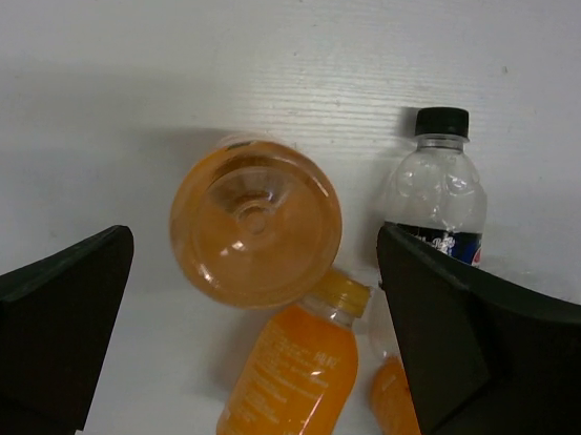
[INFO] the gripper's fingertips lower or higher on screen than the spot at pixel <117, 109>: Lower.
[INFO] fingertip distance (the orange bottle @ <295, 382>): 0.11 m.
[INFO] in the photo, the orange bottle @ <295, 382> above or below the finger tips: Below.
